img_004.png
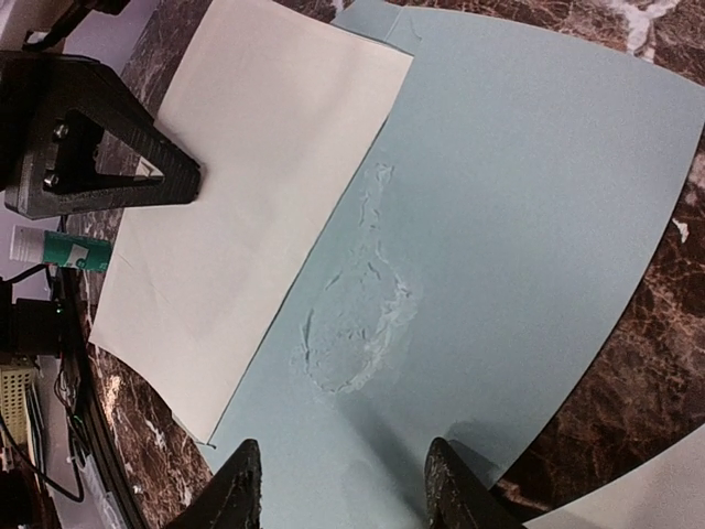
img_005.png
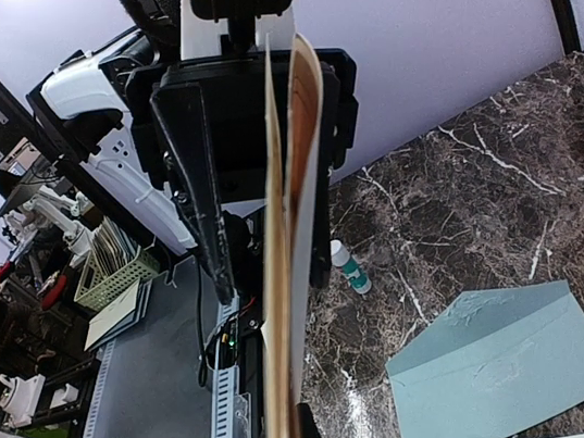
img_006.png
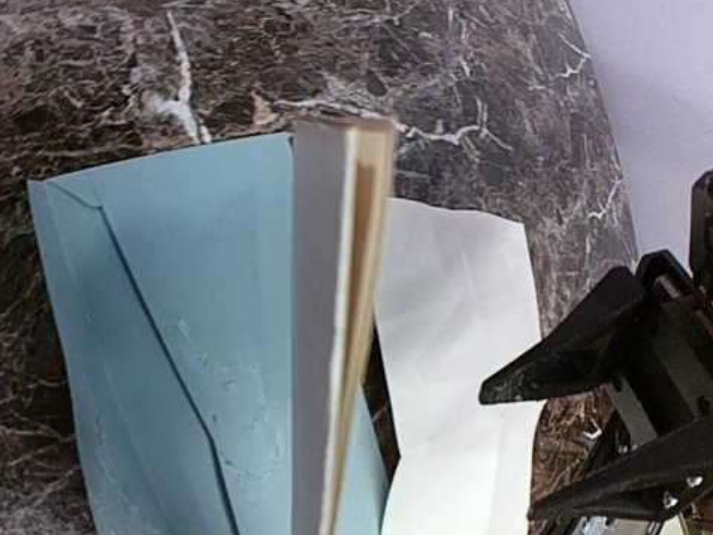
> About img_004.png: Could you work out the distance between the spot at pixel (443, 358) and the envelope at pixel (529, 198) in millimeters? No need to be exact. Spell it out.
Forty-eight millimetres.
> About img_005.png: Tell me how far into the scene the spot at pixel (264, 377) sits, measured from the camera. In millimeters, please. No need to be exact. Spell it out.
Four hundred seventy-five millimetres.
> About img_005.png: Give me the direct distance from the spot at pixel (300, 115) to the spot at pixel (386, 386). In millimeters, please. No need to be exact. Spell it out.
Three hundred forty-three millimetres.
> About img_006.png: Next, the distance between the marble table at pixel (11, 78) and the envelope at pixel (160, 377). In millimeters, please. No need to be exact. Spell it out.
One hundred twenty-one millimetres.
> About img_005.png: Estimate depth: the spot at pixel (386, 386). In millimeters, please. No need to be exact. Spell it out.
Three hundred seventy millimetres.
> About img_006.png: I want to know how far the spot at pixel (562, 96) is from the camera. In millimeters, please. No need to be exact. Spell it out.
Five hundred two millimetres.
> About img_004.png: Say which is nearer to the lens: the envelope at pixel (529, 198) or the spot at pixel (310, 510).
The envelope at pixel (529, 198).
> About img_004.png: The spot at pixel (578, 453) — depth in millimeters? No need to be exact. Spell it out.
Seventy-three millimetres.
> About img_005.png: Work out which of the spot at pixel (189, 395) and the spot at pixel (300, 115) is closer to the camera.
The spot at pixel (300, 115).
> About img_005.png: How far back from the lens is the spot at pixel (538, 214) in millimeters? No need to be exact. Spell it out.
Three hundred ninety-two millimetres.
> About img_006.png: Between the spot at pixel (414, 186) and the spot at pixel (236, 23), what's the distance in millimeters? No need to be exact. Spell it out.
One hundred thirty-two millimetres.
